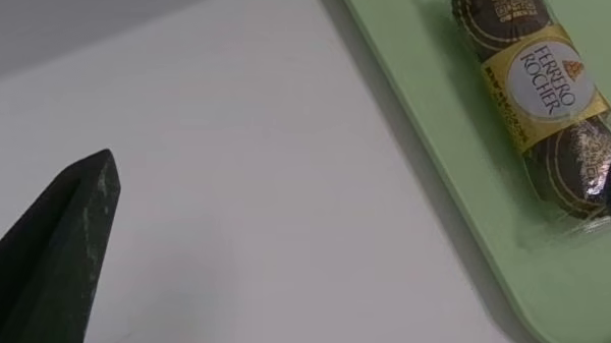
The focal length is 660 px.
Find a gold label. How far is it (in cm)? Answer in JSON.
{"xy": [547, 97], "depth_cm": 26.9}
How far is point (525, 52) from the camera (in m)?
0.275
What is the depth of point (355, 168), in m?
0.290
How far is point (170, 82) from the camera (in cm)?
29.7
